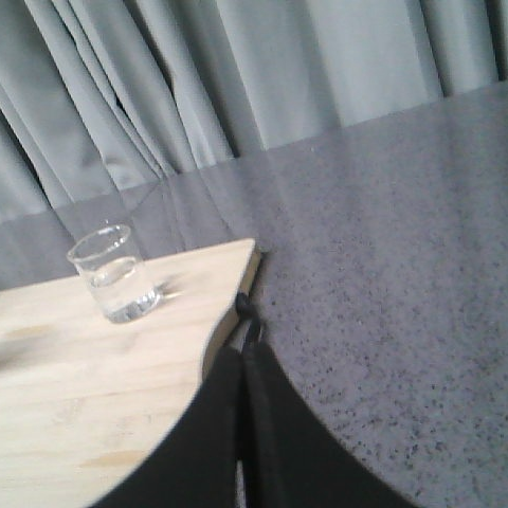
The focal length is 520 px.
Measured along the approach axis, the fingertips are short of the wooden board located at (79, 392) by 172 mm.
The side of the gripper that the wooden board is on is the left.
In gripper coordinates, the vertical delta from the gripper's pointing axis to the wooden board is 129 mm down.
